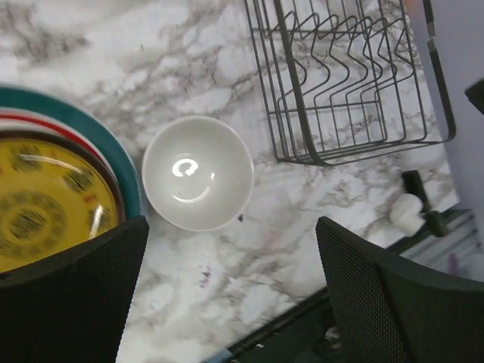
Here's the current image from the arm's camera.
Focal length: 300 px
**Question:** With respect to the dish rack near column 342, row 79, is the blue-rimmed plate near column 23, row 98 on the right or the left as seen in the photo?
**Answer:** left

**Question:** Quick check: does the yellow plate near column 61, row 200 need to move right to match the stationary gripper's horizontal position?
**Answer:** yes

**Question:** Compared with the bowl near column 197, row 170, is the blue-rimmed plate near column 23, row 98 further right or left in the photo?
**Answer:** left

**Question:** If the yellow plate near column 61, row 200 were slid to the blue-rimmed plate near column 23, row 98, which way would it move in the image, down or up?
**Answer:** up

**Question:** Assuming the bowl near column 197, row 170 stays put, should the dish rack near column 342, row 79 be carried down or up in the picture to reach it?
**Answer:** down

